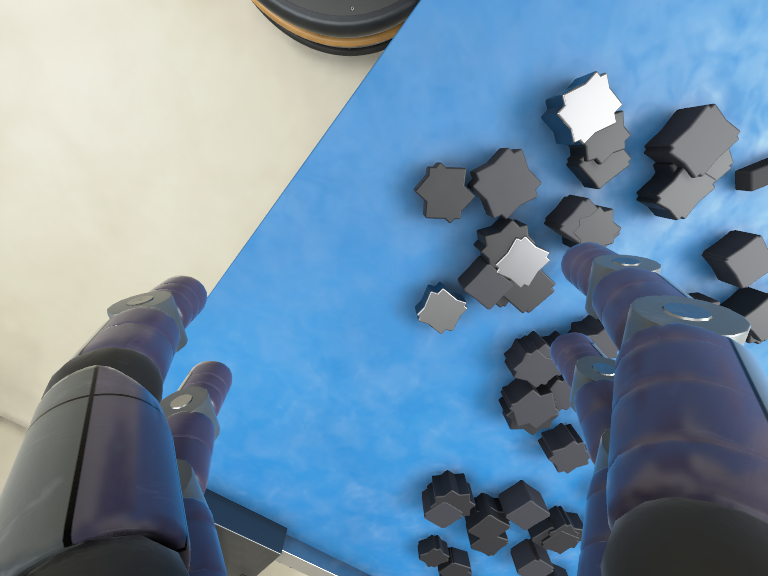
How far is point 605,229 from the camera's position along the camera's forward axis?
0.332 m

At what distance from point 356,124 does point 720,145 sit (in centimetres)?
34.2

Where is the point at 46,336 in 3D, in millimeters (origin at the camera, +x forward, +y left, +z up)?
(1235, 1267, -182)

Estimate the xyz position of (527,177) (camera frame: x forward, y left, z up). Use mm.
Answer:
(322, -141, 108)

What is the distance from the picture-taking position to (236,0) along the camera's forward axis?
874 mm

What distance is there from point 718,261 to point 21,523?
1.733 feet

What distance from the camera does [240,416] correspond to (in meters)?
0.457

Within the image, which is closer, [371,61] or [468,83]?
[468,83]

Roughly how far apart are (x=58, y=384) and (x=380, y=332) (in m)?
0.351

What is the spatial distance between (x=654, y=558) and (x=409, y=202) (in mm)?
341

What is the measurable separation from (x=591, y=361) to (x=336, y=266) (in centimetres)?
28.7

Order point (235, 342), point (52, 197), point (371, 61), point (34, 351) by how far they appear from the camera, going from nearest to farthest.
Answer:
point (235, 342), point (371, 61), point (52, 197), point (34, 351)

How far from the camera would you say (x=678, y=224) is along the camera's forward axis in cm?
36.8

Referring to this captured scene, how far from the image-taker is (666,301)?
8.3 centimetres

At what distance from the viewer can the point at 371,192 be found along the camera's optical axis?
349 mm

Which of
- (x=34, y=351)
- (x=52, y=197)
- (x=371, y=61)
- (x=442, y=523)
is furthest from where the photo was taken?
(x=34, y=351)

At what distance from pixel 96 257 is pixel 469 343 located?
1313 mm

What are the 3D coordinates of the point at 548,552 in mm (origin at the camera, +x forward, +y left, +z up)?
(584, -292, -469)

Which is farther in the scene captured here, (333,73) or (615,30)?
(333,73)

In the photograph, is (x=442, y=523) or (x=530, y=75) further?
(x=442, y=523)

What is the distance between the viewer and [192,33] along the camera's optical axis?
89.8cm

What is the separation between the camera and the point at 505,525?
19.59 inches

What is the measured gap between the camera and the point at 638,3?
0.962 ft
